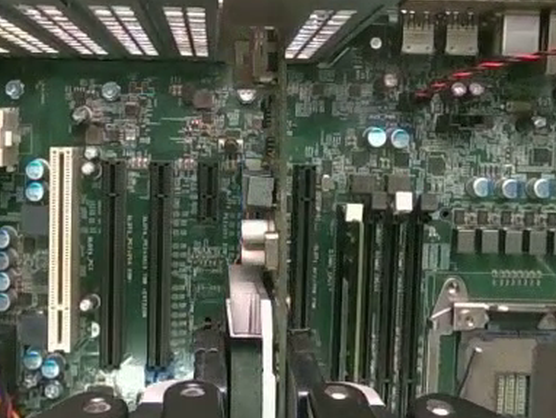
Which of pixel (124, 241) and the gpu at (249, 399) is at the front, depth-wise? gpu at (249, 399)
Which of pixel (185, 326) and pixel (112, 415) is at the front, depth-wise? pixel (112, 415)
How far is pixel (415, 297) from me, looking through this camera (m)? 0.256
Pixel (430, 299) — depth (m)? 0.261
